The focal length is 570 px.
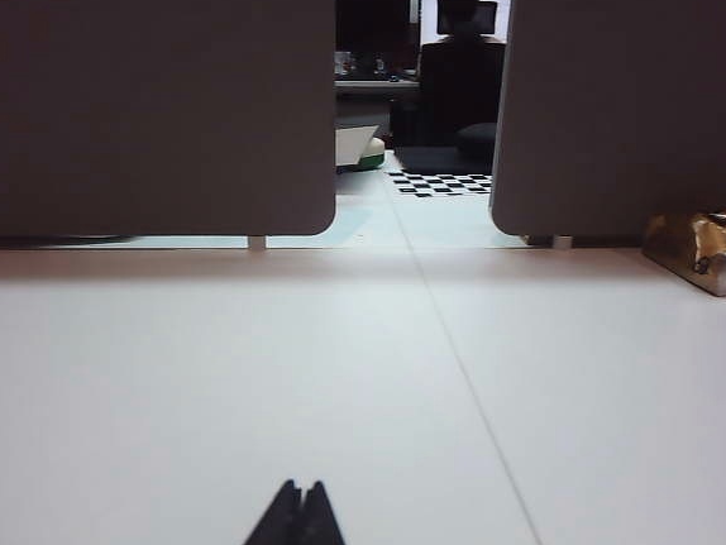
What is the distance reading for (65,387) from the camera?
45.3 cm

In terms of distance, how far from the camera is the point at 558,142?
2.394 feet

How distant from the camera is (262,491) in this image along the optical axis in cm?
35.4

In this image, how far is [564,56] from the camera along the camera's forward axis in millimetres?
686

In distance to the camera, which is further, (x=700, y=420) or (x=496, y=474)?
(x=700, y=420)

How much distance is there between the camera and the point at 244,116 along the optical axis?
2.239ft

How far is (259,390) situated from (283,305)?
0.16 meters

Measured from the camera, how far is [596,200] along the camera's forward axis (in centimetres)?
76.6

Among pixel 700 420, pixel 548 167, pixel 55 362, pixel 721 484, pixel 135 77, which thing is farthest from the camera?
pixel 548 167

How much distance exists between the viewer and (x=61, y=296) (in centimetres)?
61.0

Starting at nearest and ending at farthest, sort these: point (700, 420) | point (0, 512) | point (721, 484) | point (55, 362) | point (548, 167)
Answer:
point (0, 512), point (721, 484), point (700, 420), point (55, 362), point (548, 167)

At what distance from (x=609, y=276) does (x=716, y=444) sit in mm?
328

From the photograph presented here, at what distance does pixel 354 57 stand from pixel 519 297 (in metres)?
4.15

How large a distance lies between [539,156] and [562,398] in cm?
37.9

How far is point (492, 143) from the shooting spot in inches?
50.80

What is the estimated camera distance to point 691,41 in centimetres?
68.6

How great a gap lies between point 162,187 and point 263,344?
29.4cm

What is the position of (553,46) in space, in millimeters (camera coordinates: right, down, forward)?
(222, -264, 680)

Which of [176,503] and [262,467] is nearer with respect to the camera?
[176,503]

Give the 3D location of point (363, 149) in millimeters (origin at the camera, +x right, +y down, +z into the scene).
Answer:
(1, -259, 1219)

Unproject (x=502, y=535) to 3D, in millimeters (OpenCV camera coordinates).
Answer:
(80, 150, 328)

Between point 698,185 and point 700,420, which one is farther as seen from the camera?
point 698,185

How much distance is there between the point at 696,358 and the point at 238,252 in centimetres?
52.8
